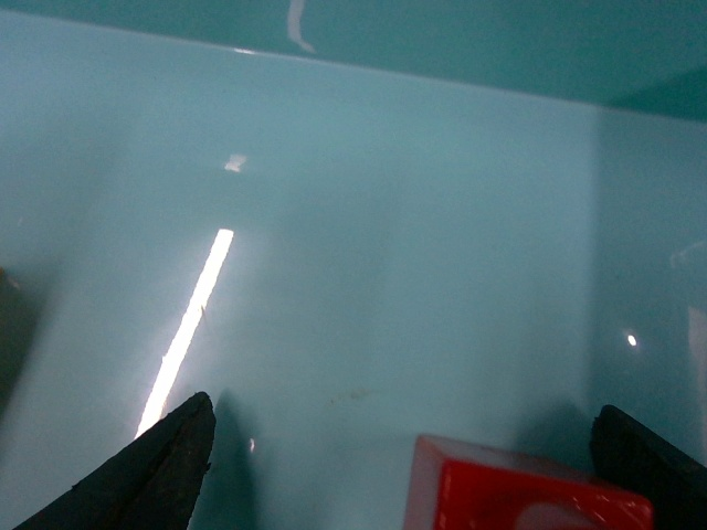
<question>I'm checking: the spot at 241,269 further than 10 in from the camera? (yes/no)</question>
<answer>no</answer>
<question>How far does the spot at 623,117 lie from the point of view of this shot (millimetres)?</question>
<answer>Close to 120 mm.</answer>
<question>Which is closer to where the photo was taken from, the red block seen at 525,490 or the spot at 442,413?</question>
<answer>The red block seen at 525,490 is nearer.</answer>
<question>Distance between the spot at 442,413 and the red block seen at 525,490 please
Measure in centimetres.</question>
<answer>About 3.3 cm.</answer>
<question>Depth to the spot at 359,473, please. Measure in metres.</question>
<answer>Looks like 0.099 m.</answer>
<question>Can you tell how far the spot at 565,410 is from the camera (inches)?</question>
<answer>That's 4.0 in.</answer>
